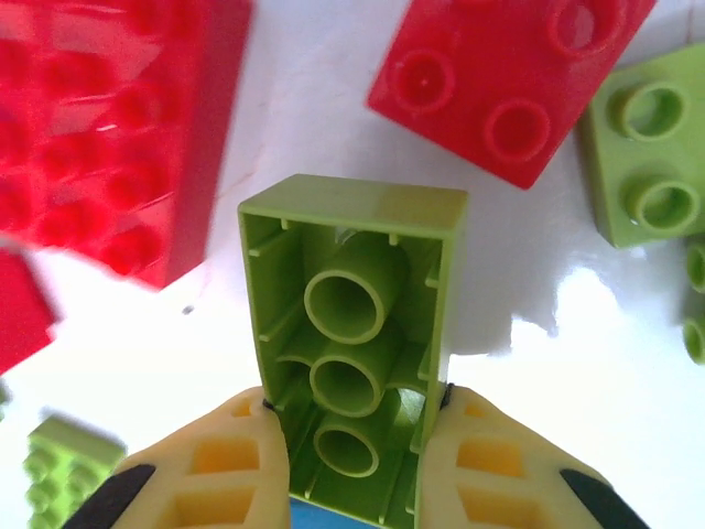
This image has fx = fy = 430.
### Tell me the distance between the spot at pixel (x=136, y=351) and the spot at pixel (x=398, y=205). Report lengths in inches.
4.0 inches

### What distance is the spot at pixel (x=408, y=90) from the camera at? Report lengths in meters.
0.070 meters

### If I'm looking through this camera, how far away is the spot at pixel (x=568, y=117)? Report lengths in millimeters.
67 millimeters

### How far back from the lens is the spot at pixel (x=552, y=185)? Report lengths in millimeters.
88 millimeters

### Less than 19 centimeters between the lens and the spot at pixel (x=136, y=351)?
yep

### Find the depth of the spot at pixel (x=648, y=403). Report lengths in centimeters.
10.1 centimeters

